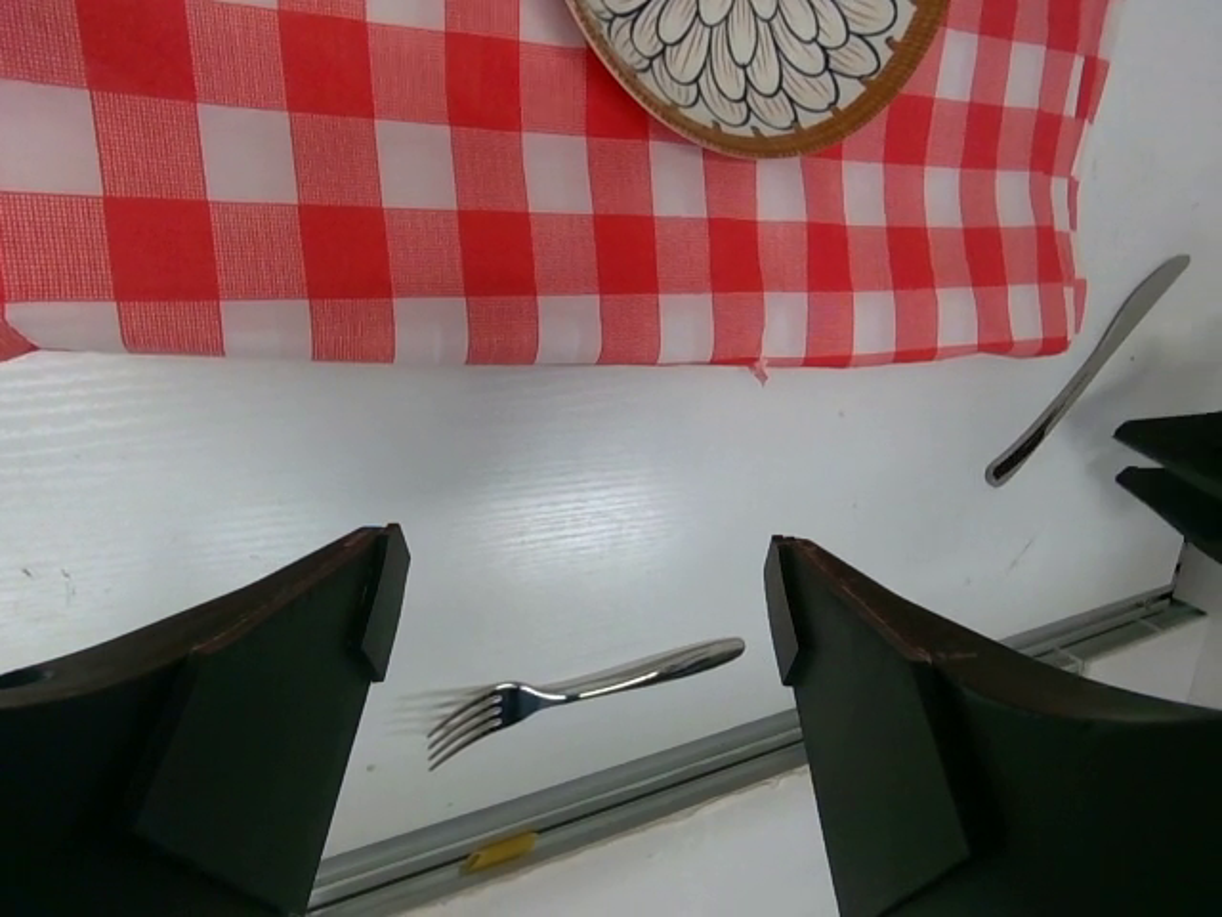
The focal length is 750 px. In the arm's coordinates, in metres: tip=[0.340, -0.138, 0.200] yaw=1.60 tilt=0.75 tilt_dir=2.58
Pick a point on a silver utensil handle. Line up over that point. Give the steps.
Silver utensil handle: at (680, 663)
Going straight down, the gripper lands at: (389, 391)
Gap right in the image: about 0.150 m
Gap up in the image: about -0.169 m
Image right, in the arm's axes = (cos(yaw), sin(yaw)) = (cos(1.60), sin(1.60)) = (-0.029, 1.000)
Image up, in the arm's axes = (-sin(yaw), cos(yaw)) = (-1.000, -0.029)
Move = gap right * image right + gap up * image up = 0.150 * (-0.029, 1.000) + (-0.169) * (-1.000, -0.029) = (0.165, 0.155) m
Goal = tip + move = (0.340, -0.138) + (0.165, 0.155) = (0.505, 0.017) m
Length of the move = sqrt(0.165^2 + 0.155^2) = 0.226 m
Already lined up (within 0.02 m)? 0.226 >= 0.02, so no
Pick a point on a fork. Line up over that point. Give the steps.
Fork: at (503, 705)
Going straight down, the gripper lands at: (389, 391)
Gap right in the image: about 0.045 m
Gap up in the image: about -0.166 m
Image right, in the arm's axes = (cos(yaw), sin(yaw)) = (cos(1.60), sin(1.60)) = (-0.029, 1.000)
Image up, in the arm's axes = (-sin(yaw), cos(yaw)) = (-1.000, -0.029)
Move = gap right * image right + gap up * image up = 0.045 * (-0.029, 1.000) + (-0.166) * (-1.000, -0.029) = (0.165, 0.050) m
Goal = tip + move = (0.340, -0.138) + (0.165, 0.050) = (0.505, -0.088) m
Length of the move = sqrt(0.165^2 + 0.050^2) = 0.172 m
Already lined up (within 0.02 m)? 0.172 >= 0.02, so no
